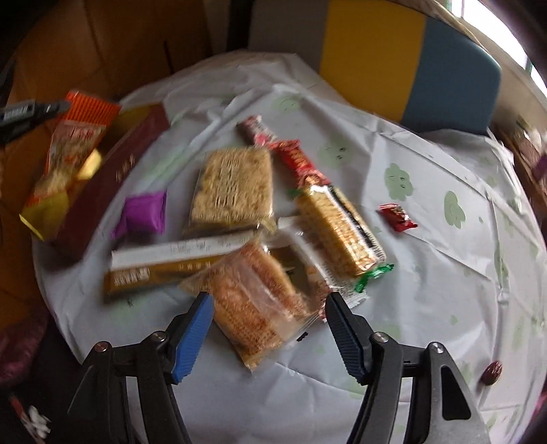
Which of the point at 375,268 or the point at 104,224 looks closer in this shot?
the point at 375,268

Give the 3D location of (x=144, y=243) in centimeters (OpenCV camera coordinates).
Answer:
(-12.4, 0.4, 18.4)

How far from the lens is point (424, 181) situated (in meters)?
0.222

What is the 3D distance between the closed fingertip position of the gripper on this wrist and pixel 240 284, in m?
0.023

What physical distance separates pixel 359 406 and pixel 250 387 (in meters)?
0.088

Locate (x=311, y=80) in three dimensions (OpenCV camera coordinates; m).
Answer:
(0.155, -0.568, 0.584)

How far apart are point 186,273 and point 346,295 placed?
12.5 cm

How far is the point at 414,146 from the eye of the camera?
257 mm

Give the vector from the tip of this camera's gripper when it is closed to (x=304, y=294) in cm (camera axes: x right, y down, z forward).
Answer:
(2.7, 0.7, 3.2)

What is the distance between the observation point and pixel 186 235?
18.7 centimetres

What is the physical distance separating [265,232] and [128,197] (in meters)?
0.148

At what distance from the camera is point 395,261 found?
173 millimetres

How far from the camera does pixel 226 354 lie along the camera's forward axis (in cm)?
13.9

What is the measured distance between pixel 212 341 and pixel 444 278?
231mm

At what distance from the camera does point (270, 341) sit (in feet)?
0.440

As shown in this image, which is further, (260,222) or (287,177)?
(287,177)

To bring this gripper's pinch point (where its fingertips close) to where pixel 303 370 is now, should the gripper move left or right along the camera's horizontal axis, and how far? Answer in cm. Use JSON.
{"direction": "right", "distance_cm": 2.5}

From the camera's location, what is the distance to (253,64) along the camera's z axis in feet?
1.421

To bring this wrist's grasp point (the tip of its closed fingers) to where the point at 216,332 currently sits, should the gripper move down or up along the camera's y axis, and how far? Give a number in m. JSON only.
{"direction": "down", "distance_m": 0.036}

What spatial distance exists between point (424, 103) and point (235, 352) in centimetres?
91.6

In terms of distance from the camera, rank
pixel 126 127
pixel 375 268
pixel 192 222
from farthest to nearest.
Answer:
pixel 126 127, pixel 192 222, pixel 375 268

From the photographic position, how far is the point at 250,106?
0.281 metres

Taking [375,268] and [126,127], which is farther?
[126,127]

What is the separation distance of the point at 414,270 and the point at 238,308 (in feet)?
0.546

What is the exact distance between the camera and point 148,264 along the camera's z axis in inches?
6.01

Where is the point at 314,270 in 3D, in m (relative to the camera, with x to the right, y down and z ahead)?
(0.035, 0.024, 0.156)

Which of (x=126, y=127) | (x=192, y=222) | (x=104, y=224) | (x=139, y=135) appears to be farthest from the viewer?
(x=126, y=127)
